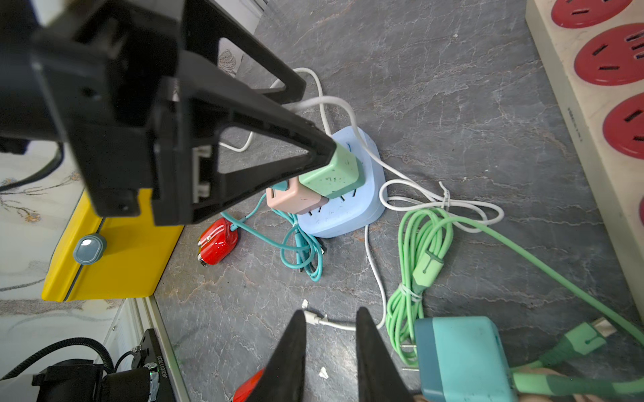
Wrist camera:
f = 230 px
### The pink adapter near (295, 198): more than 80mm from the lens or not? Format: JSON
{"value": true}

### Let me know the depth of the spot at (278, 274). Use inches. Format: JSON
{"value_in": 11.0}

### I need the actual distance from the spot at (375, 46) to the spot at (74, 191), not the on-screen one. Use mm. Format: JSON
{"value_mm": 641}

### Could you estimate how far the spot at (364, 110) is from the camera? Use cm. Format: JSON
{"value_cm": 27.4}

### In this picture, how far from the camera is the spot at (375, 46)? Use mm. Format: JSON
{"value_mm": 295}

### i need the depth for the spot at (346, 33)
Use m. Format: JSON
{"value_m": 0.343}

